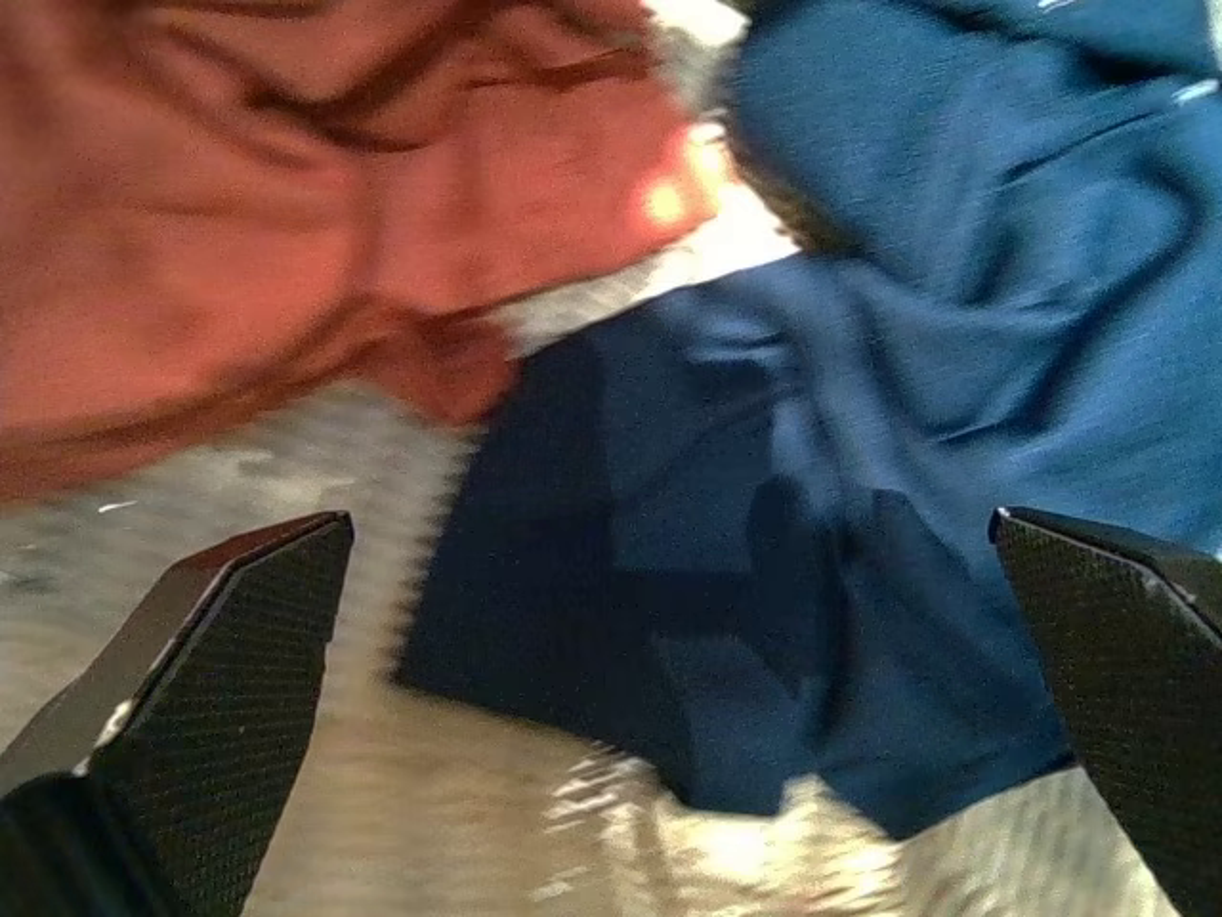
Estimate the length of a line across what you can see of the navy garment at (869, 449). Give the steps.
Physical span: about 17.9 cm
Edge pixels: (718, 806), (1044, 40)
Span in the image = sqrt((1044 - 718)^2 + (806 - 40)^2) = 832 px
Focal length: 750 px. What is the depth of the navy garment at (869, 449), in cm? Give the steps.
Distance = focal length * physical span / span in the image = 750 * 17.9 / 832 = 16.1 cm
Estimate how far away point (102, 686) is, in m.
0.063
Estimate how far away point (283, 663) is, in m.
0.085
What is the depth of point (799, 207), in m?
0.177
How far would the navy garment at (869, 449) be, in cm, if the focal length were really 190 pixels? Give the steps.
Distance = focal length * physical span / span in the image = 190 * 17.9 / 832 = 4.1 cm
